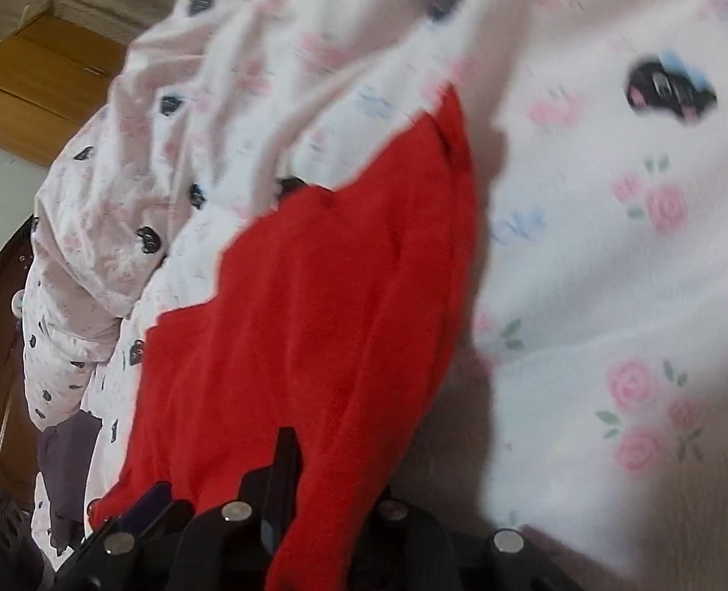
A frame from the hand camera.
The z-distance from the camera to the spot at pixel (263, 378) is 135 mm.
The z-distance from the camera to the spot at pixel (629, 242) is 78 mm.
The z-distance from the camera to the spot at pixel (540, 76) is 111 mm.
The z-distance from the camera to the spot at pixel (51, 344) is 587 mm.
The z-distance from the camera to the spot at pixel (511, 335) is 95 mm.
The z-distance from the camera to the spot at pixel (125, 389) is 402 mm.
